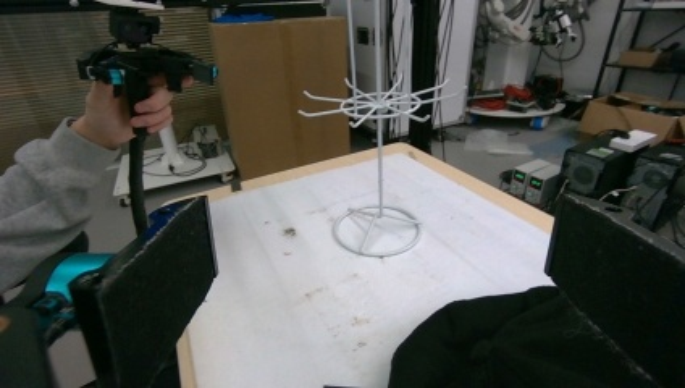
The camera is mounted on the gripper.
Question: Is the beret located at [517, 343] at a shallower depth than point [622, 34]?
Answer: Yes

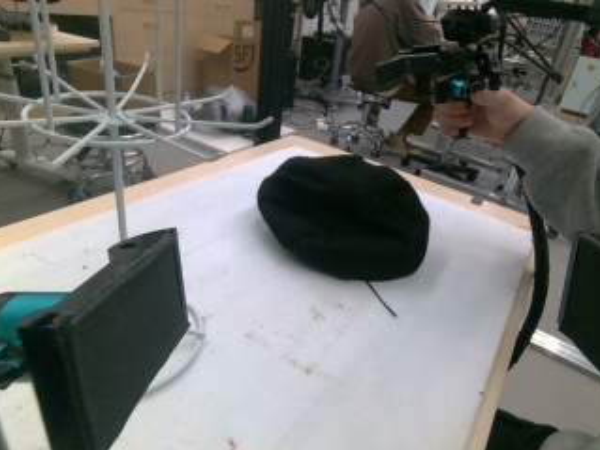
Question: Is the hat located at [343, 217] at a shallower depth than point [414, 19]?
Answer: Yes

